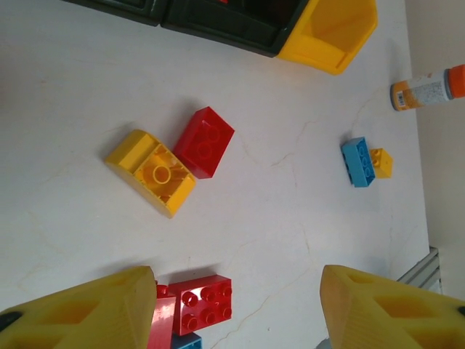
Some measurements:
A curtain is lowered over the photo from its top edge. Which of the red cube at (163, 314) or the blue brick at (356, 153) gets covered first?
[A] the blue brick
[B] the red cube
Answer: [A] the blue brick
If every pixel's x is replaced by image width minus x, does the red cube at (163, 314) then sit to the left or right of the blue brick at (356, 153)?
[A] left
[B] right
Answer: [B] right
If the image were wrongly displayed as its mirror image, which way would one look from the red cube at (163, 314) to find the blue brick at (356, 153), left or right?
[A] right
[B] left
Answer: [B] left
If a robot told to pick up whichever of the red lego at (204, 141) or the yellow brick at (381, 160) is on the right grabbed the wrong one, which did it grab?
[A] the red lego
[B] the yellow brick
Answer: [A] the red lego
If y grows downward from the top of the photo, does the red cube at (163, 314) have a bigger y than the yellow brick at (381, 160)?
[A] yes
[B] no
Answer: [A] yes
